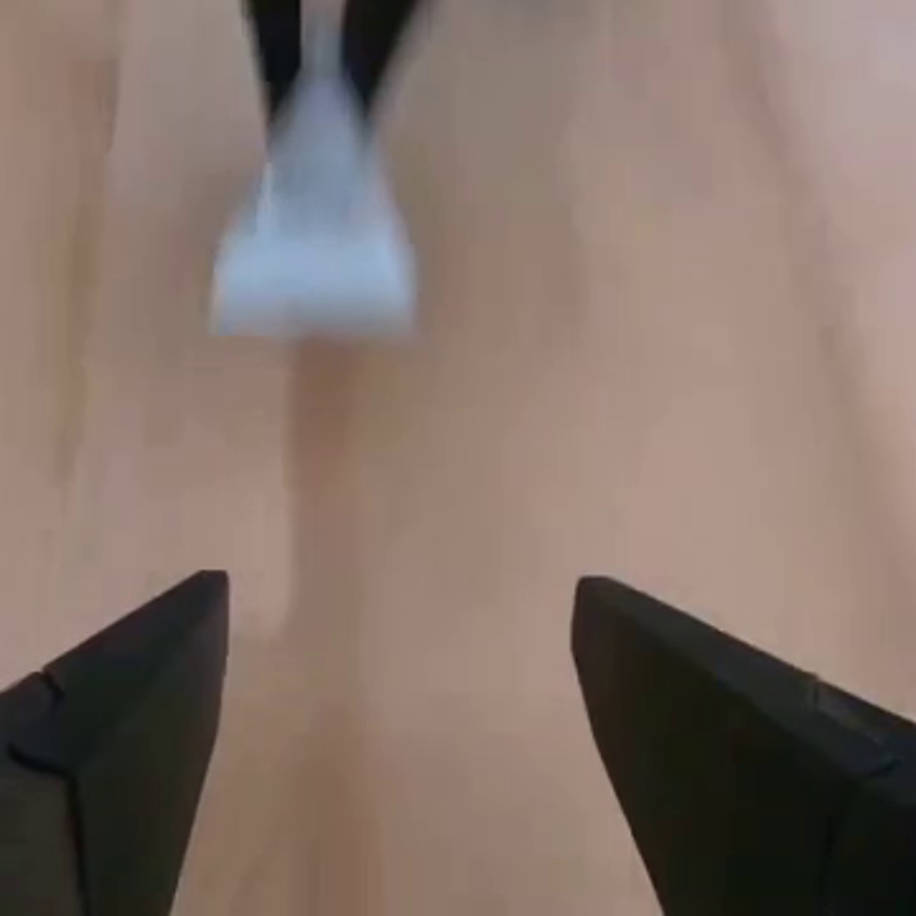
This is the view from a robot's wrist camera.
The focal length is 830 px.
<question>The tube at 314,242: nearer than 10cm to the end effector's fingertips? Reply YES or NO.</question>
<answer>YES</answer>
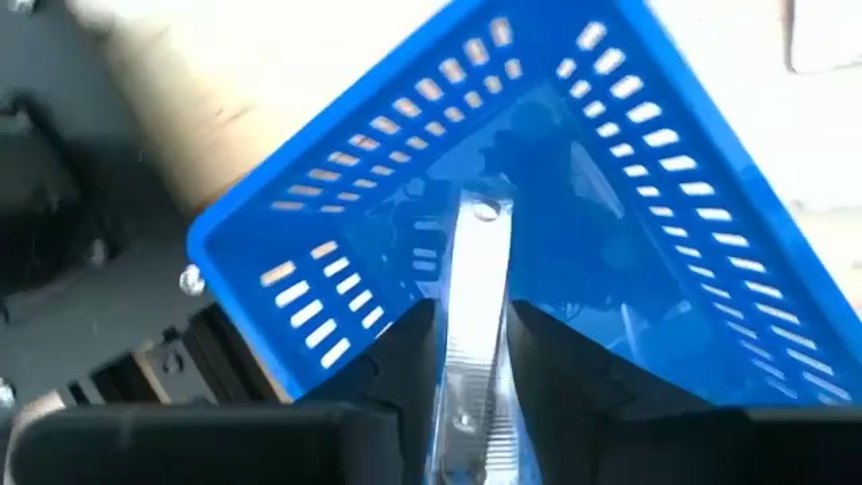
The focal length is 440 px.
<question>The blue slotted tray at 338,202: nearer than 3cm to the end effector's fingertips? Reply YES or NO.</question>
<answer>NO</answer>
